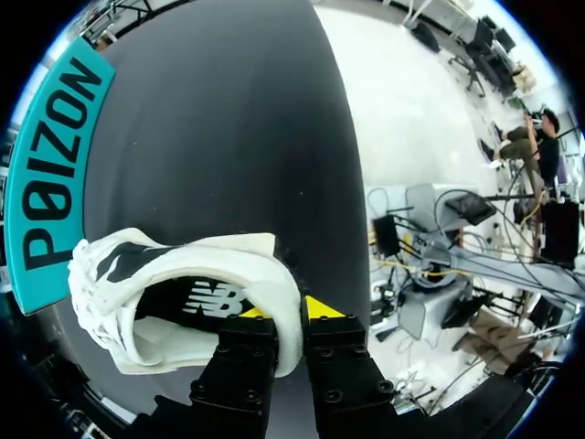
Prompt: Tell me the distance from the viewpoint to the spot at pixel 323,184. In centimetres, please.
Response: 18.4

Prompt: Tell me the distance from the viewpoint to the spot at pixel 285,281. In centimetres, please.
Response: 10.5

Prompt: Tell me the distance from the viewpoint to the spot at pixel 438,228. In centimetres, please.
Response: 66.2

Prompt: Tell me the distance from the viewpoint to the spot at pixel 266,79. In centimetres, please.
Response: 17.7

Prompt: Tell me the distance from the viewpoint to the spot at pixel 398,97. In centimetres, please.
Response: 99.7

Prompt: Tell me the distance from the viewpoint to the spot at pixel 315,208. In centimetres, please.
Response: 18.3

